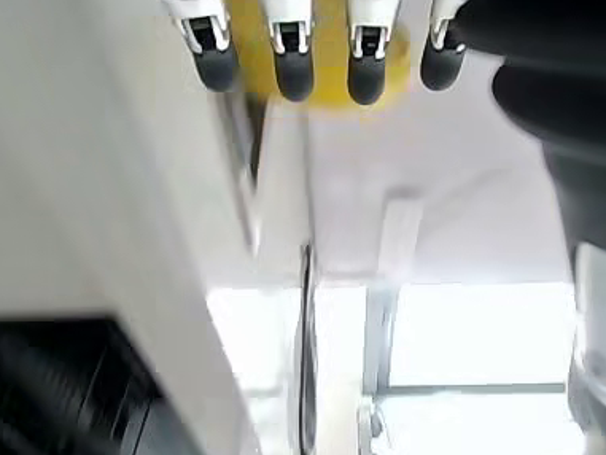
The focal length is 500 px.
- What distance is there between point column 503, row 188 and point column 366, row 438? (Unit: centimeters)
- 57.8cm
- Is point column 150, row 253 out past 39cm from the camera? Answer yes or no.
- no
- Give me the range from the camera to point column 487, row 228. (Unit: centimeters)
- 92.2cm
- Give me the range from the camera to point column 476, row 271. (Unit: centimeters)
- 101.3cm
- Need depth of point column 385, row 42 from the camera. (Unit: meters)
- 0.151m
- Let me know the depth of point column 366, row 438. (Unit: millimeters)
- 1021mm
